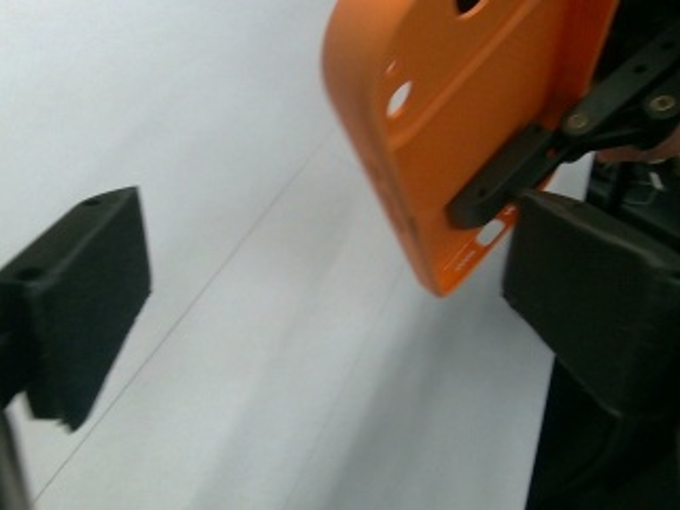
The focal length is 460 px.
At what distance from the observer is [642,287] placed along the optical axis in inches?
2.90

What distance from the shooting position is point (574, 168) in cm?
41.5

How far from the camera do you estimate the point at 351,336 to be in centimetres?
26.3

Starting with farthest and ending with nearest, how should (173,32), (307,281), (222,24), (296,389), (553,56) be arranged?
(222,24)
(173,32)
(307,281)
(296,389)
(553,56)

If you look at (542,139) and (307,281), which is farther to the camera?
(307,281)

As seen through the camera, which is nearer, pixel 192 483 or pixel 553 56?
pixel 553 56

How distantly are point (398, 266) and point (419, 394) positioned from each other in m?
0.081

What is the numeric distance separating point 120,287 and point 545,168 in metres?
0.138

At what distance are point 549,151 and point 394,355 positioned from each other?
146 millimetres

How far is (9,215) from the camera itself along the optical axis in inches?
9.14

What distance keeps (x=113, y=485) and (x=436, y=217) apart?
6.81 inches

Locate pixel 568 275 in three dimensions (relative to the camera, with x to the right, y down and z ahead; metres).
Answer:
(0.041, 0.004, 0.088)

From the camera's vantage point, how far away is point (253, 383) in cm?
23.1

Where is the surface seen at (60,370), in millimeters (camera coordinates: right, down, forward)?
(-46, 19, 72)

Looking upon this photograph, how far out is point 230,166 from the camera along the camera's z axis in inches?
11.70

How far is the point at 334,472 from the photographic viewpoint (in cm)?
22.2

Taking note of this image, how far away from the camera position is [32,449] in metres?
0.184

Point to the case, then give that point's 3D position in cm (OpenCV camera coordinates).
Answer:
(453, 117), at (2.9, -3.5, 12.0)
